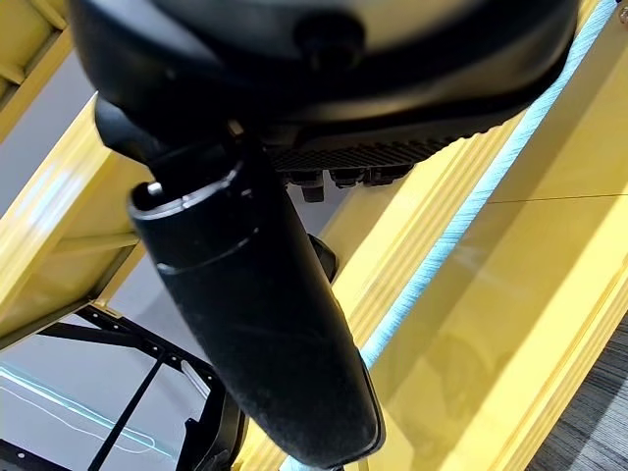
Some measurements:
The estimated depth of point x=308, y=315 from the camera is 7 centimetres.
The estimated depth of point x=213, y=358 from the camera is 8 centimetres.
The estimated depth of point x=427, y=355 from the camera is 70 centimetres.
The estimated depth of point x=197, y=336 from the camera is 7 centimetres.
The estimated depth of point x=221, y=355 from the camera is 7 centimetres.
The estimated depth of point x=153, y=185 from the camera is 6 centimetres.
